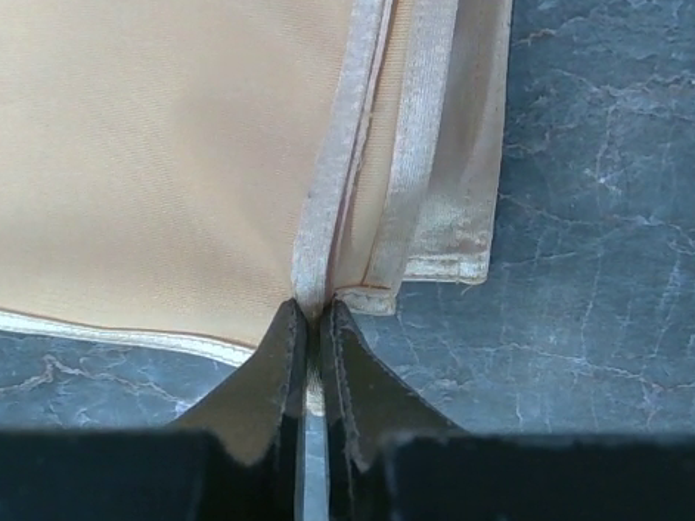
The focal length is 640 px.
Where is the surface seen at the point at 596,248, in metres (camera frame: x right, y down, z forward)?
(0.059, -0.003, 0.154)

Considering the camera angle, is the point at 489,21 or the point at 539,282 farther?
the point at 539,282

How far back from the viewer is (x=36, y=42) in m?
0.162

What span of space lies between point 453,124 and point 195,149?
0.066 meters

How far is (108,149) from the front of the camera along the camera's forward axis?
0.555 ft

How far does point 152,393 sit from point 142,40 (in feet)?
0.360

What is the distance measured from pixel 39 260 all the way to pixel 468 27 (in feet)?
0.461

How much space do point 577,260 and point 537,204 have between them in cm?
1.7

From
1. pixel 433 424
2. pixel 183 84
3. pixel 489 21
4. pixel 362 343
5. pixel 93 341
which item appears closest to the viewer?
pixel 433 424

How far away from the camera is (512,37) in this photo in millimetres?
140

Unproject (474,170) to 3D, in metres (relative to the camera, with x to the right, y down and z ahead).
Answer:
(0.030, -0.021, 0.151)

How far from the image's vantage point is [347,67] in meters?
0.146

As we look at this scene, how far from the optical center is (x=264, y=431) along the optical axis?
0.253ft

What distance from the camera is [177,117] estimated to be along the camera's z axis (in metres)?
0.161

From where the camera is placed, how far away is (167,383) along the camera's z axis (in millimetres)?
201

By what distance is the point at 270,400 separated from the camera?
0.089m

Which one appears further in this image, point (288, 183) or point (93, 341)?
point (93, 341)

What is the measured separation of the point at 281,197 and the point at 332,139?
21 mm

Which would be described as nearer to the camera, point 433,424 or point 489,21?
point 433,424

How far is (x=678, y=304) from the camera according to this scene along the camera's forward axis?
0.155 m

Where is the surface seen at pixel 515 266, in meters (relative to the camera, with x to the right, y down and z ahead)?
(0.042, 0.001, 0.160)

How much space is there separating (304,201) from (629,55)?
0.264 feet

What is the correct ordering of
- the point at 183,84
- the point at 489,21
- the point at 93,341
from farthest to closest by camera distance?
1. the point at 93,341
2. the point at 183,84
3. the point at 489,21
